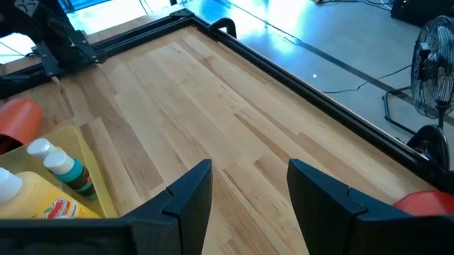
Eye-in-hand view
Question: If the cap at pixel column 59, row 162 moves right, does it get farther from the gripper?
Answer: No

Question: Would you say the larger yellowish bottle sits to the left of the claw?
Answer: Yes

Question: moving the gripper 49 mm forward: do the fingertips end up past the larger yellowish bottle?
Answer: No

